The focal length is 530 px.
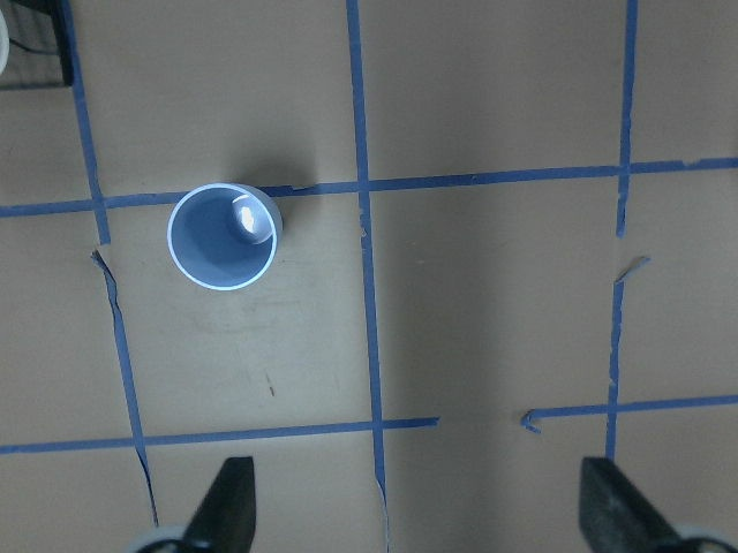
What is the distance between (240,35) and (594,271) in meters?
0.34

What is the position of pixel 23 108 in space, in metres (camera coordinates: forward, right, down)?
(0.405, -0.267, -0.127)

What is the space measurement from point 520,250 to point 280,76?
23.6cm

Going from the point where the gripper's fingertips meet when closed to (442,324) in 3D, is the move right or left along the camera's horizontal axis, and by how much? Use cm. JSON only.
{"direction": "right", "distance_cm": 4.6}

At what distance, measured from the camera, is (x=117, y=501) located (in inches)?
18.66

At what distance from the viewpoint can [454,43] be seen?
408mm

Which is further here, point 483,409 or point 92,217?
point 483,409

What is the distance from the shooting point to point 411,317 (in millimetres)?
450

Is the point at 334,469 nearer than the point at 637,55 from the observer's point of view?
No

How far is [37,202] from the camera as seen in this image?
0.42 m

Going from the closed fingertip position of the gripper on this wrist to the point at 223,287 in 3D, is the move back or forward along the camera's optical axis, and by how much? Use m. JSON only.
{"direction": "forward", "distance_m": 0.218}

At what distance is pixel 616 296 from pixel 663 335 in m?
0.06

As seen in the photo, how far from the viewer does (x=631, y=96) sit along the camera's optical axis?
420 mm

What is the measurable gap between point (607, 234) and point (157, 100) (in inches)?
14.73

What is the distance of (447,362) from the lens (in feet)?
1.50

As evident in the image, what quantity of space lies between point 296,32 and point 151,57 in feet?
0.37

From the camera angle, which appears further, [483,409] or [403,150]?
[483,409]

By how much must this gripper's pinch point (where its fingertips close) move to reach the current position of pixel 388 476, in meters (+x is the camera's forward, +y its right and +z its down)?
(0.317, 0.001, 0.122)

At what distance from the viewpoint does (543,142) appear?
42.5 centimetres

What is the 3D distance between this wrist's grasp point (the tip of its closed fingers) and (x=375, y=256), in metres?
0.29

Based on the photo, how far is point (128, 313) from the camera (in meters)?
0.44

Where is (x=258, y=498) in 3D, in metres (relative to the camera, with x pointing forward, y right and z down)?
(0.478, -0.103, 0.200)

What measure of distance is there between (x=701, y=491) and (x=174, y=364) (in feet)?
1.60

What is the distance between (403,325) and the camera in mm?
451

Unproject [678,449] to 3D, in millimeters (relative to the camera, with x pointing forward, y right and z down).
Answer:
(481, 276, 158)
